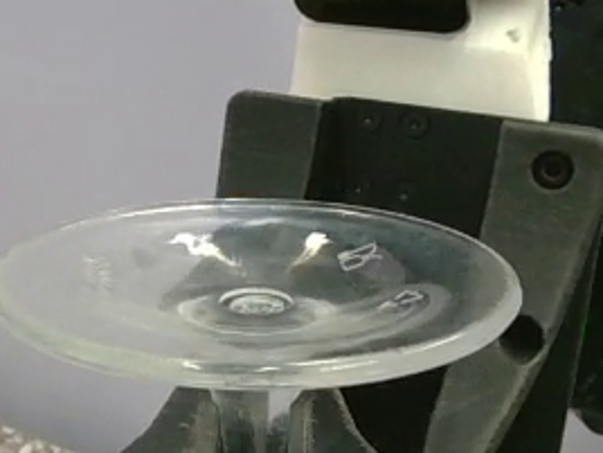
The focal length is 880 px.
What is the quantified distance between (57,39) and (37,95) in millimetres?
51

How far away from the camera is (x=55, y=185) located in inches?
29.35

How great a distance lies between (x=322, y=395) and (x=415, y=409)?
0.06m

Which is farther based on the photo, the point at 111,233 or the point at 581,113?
the point at 581,113

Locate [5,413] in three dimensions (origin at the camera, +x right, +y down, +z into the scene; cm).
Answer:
(-28.7, 18.1, 84.5)

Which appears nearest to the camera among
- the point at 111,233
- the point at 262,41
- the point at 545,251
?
the point at 111,233

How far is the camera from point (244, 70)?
2.233 feet

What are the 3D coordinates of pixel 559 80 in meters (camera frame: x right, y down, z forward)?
(0.072, -0.041, 0.247)

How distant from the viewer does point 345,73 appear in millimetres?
199

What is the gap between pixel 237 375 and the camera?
10.8 cm

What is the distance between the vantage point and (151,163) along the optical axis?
0.72 metres

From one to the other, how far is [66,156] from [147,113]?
8.3 cm

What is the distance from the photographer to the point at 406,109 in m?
0.19

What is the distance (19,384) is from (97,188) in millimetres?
225

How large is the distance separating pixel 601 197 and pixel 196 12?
54.2 centimetres

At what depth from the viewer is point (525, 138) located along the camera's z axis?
172 mm

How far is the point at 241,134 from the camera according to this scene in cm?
18.9

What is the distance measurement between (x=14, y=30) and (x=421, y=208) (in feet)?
1.93

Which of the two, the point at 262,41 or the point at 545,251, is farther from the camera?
the point at 262,41

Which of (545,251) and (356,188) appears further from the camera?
(356,188)

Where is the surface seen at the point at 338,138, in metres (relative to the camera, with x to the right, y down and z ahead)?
(0.008, -0.019, 0.193)

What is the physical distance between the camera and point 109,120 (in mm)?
715

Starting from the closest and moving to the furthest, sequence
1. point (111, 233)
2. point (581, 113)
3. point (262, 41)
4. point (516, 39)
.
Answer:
point (111, 233) → point (516, 39) → point (581, 113) → point (262, 41)
